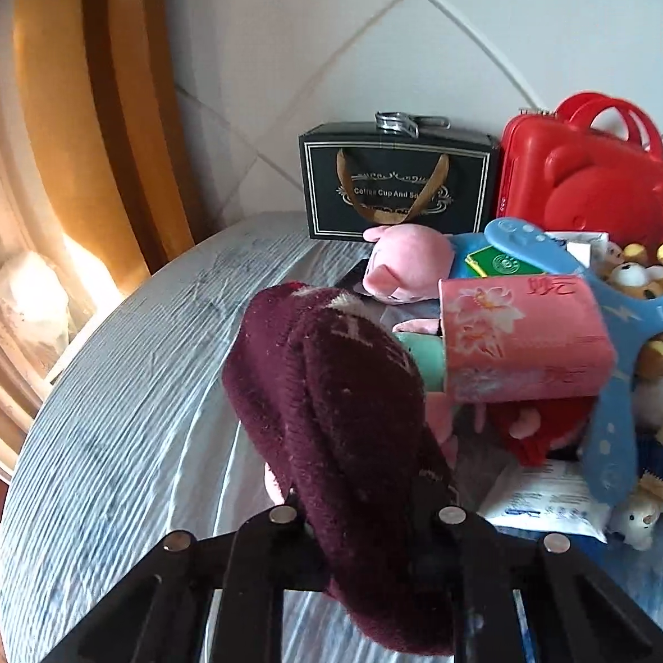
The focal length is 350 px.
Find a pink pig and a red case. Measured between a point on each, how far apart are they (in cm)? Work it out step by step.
Pink pig: at (405, 257), depth ≈ 32.1 cm
Red case: at (590, 173), depth ≈ 30.7 cm
Gap in the image plane ≈ 26.8 cm
Depth gap = 32.1 - 30.7 = 1.4 cm
Straight-line distance = sqrt(gap in the image plane^2 + depth gap^2) = sqrt(26.8^2 + 1.4^2) = 26.8 cm
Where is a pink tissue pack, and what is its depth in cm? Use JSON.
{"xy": [522, 341], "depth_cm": 19.4}
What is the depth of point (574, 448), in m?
0.233
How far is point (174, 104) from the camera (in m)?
0.408
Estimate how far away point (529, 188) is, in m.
0.355
